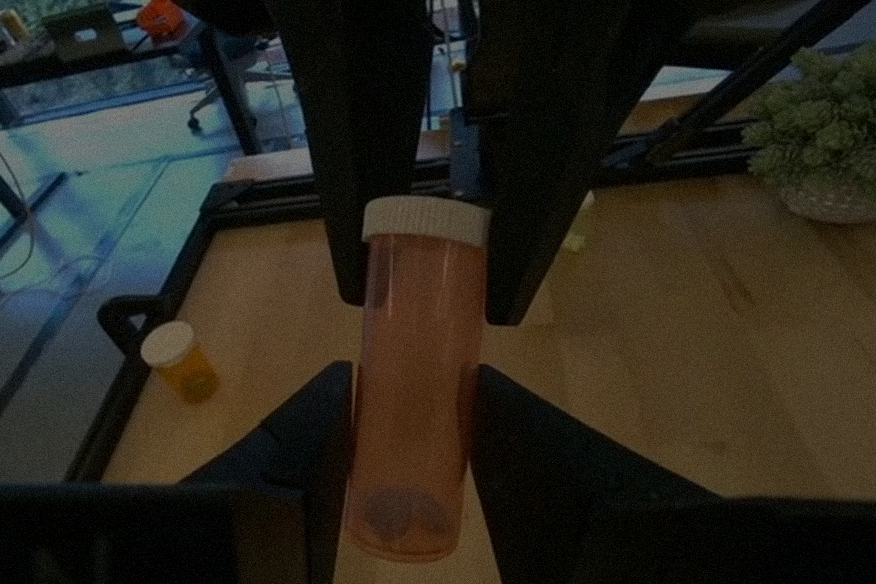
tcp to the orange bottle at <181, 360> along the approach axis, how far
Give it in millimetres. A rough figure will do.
Approximately 293 millimeters

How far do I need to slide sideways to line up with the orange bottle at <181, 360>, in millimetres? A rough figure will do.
163 millimeters left

